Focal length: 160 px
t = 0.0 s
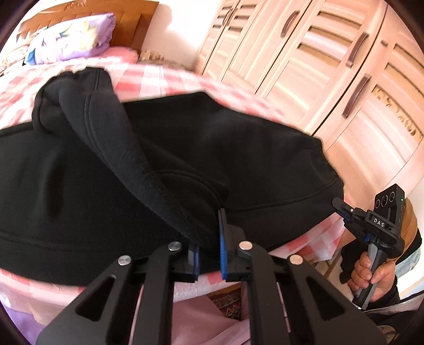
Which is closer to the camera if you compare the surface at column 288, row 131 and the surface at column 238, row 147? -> Closer: the surface at column 238, row 147
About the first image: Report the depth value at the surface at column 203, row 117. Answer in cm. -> The camera is 25.8 cm from the surface at column 203, row 117.
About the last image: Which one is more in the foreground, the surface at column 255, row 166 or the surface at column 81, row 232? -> The closer one is the surface at column 81, row 232.
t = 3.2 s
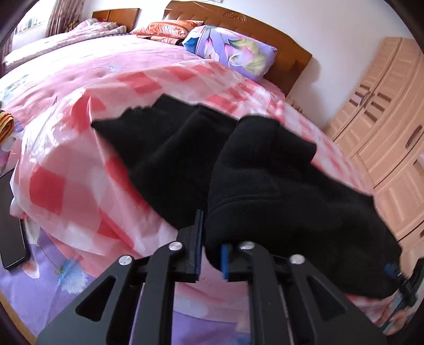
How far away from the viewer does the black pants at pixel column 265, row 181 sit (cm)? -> 11.2 cm.
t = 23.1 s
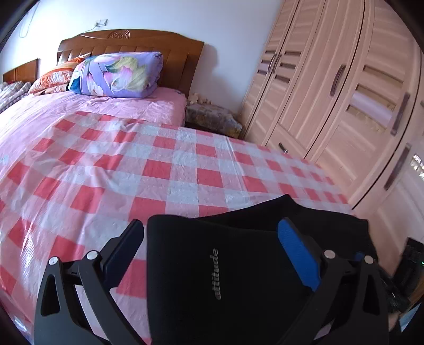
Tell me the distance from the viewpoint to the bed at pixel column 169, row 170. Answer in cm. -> About 33.5 cm.
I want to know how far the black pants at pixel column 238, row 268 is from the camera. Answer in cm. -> The camera is 19.0 cm from the black pants at pixel column 238, row 268.
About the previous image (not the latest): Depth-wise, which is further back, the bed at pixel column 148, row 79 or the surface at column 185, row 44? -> My answer is the surface at column 185, row 44.
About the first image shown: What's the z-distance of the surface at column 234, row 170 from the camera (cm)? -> It's 20.6 cm away.
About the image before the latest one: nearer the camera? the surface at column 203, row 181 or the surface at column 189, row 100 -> Should be the surface at column 203, row 181.
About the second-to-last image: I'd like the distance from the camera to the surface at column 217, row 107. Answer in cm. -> That's 25.8 cm.
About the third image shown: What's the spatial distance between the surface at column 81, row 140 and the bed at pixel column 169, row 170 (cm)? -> My estimate is 26.5 cm.
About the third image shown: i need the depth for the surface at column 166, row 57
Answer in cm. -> Its depth is about 118.1 cm.
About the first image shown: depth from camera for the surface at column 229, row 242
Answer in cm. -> About 8.7 cm.
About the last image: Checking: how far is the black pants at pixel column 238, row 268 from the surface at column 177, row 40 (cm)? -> approx 171.5 cm
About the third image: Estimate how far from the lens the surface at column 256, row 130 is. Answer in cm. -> Looks like 133.0 cm.
